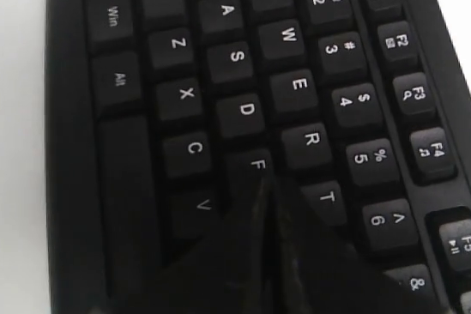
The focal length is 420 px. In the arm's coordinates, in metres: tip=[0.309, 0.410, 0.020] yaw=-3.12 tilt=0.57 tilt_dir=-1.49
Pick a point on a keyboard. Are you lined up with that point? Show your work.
Keyboard: pixel (249, 51)
Where the gripper would land: (269, 228)
Error right in the image: about -0.008 m
Error up in the image: about 0.059 m
Image right, in the arm's axes = (cos(yaw), sin(yaw)) = (cos(-3.12), sin(-3.12)) = (-1.000, -0.022)
Image up, in the arm's axes = (-sin(yaw), cos(yaw)) = (0.022, -1.000)
Move = error right * image right + error up * image up = -0.008 * (-1.000, -0.022) + 0.059 * (0.022, -1.000) = (0.009, -0.059) m
Goal = tip + move = (0.309, 0.410) + (0.009, -0.059) = (0.318, 0.351) m
Length of the move = sqrt(0.009^2 + (-0.059)^2) = 0.060 m
Lined up (within 0.02 m)? 0.060 >= 0.02, so no
